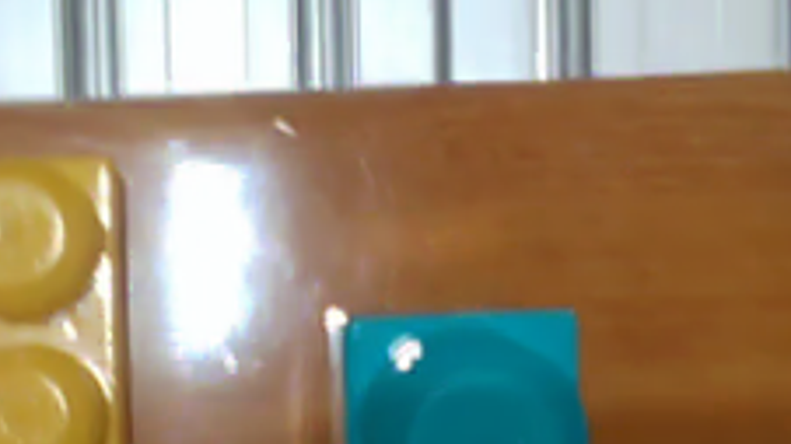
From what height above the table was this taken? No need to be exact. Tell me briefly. The camera is at 299 mm.
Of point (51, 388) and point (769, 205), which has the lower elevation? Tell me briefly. Point (769, 205) is lower.
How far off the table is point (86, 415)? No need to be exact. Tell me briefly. Its height is 34 mm.
